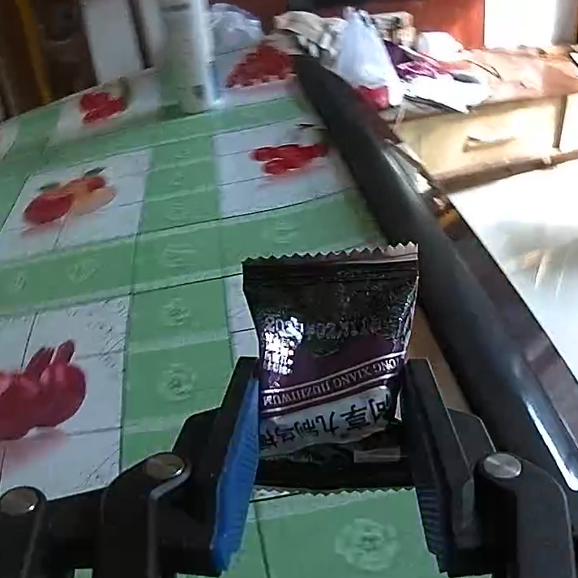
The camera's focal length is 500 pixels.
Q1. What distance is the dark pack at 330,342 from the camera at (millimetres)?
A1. 116 mm

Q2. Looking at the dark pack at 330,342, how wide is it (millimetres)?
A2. 36 mm

